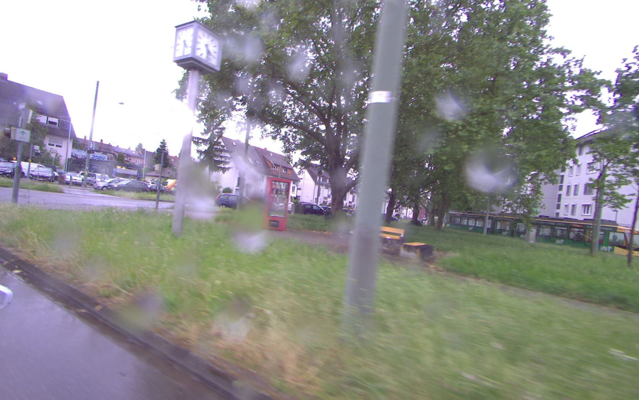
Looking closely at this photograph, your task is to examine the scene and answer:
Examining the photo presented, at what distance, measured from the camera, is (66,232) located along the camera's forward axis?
6.21m

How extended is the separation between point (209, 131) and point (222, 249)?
166 ft

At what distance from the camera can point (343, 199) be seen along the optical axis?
22476 mm

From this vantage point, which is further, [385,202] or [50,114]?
[50,114]

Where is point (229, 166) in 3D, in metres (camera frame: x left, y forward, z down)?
(17.33, 62.45, -7.78)

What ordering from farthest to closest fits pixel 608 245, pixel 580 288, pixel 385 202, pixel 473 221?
pixel 473 221 → pixel 608 245 → pixel 580 288 → pixel 385 202

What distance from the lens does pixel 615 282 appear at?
10043mm

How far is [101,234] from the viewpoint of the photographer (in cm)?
639

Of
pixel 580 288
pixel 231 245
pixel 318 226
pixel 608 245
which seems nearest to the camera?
pixel 231 245

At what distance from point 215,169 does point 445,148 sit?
4703cm

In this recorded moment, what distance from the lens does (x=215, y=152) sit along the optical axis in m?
55.0

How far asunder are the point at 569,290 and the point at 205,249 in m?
8.47

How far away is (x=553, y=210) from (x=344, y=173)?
42.8 meters

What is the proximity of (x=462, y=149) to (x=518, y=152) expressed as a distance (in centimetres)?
218

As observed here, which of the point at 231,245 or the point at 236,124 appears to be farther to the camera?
the point at 236,124

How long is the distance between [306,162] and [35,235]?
2002 cm

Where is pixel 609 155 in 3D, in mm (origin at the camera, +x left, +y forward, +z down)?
(-14318, 16286, -2562)

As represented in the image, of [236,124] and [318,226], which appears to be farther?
[236,124]

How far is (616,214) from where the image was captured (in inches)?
1582

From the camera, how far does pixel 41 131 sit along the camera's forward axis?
158 ft

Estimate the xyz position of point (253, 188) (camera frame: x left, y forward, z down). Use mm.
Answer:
(13635, 66012, -3967)

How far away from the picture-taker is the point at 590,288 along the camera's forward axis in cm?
819

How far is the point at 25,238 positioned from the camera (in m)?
6.10
